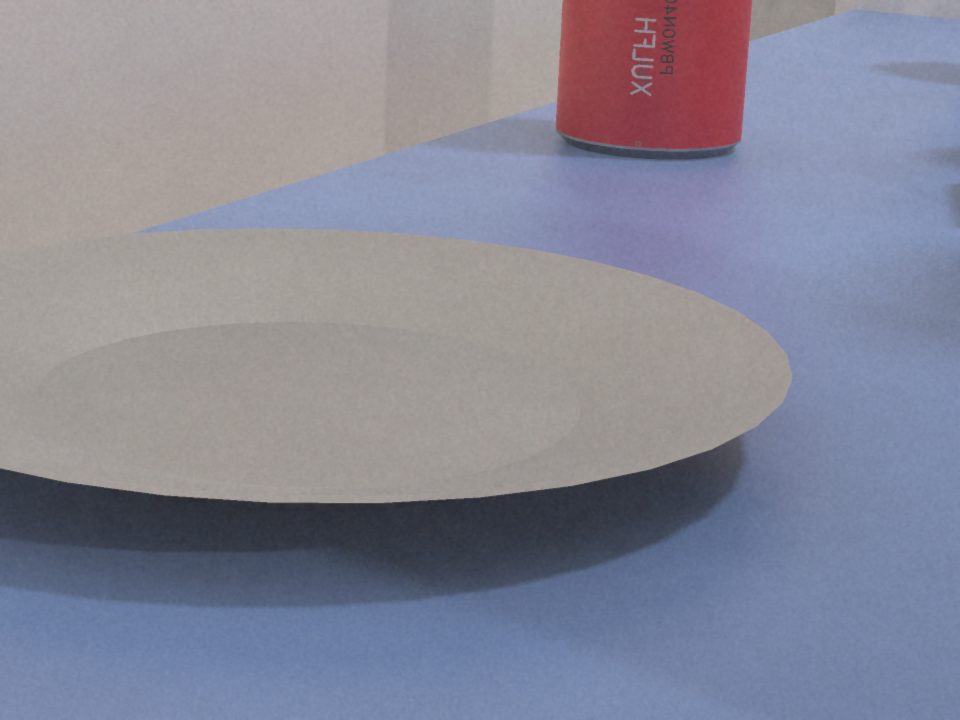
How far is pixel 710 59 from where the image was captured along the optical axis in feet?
2.588

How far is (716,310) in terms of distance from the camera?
513mm

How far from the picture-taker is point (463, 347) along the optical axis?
52.1cm

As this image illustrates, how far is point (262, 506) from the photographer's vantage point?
0.414 m

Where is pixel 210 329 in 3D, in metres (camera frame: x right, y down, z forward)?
(-0.068, -0.008, 0.527)

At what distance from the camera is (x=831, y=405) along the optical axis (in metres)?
0.501

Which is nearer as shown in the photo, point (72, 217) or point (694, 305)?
point (694, 305)

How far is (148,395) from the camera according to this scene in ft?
1.549

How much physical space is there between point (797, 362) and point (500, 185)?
22.4 cm

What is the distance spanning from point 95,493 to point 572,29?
42.6cm

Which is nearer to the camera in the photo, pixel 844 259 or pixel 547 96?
pixel 844 259

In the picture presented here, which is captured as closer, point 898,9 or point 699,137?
point 699,137

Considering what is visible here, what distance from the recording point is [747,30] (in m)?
0.804

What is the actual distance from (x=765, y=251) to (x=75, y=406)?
0.269 metres

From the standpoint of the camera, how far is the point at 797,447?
470 mm

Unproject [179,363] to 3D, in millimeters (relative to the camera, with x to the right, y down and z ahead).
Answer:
(-72, 1, 497)

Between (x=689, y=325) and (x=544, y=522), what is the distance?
10.8 cm
